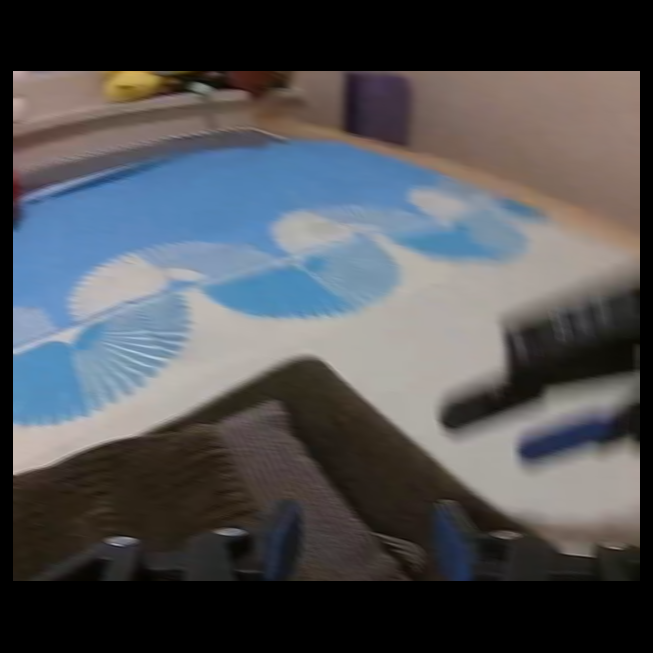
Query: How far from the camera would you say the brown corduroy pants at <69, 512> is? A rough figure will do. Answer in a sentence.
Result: The brown corduroy pants at <69, 512> sit 234 millimeters from the camera.
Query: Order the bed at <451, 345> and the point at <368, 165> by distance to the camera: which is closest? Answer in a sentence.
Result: Depth-wise, of the bed at <451, 345> and the point at <368, 165>, the nearer is the bed at <451, 345>.
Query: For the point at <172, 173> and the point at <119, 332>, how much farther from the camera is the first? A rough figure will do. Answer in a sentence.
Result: Taking the point at <119, 332> as the reference, the point at <172, 173> is farther away by 558 millimeters.
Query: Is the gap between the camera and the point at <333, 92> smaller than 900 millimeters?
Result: Nope.
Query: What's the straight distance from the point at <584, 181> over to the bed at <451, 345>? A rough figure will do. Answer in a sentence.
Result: The estimated distance from the bed at <451, 345> to the point at <584, 181> is 929 millimeters.
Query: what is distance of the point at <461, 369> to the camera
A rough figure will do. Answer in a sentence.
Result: Measured from the camera, the point at <461, 369> is 446 millimeters away.
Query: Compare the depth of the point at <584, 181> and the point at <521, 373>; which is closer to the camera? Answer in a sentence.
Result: Looking at the point at <584, 181> and the point at <521, 373>, the camera sits closer to the point at <521, 373>.
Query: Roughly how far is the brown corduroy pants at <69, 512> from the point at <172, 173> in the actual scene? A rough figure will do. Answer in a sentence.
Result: As the crow flies, the brown corduroy pants at <69, 512> to the point at <172, 173> is 947 millimeters.
